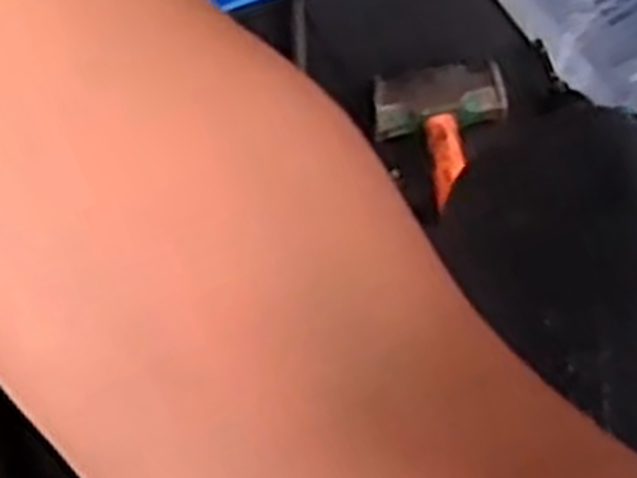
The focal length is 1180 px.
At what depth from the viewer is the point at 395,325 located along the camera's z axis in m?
0.24

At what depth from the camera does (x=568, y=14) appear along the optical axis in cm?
100.4

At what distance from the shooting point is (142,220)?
9.61 inches

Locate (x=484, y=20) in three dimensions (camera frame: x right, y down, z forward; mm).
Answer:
(146, -191, 1016)

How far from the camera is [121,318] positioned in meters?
0.24

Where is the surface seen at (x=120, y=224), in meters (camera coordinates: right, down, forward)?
(-0.039, -0.003, 0.243)

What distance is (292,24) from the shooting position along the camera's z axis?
3.299 ft

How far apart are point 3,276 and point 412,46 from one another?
80.8 cm

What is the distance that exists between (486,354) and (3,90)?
0.373 ft

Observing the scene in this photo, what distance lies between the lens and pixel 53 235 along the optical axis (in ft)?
0.80

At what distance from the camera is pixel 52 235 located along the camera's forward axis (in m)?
0.24

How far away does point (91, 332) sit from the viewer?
0.25m

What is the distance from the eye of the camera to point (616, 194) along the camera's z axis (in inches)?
17.86

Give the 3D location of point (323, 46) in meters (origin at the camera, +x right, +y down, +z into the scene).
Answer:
(0.004, -0.165, 1.006)

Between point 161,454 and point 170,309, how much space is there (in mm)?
30
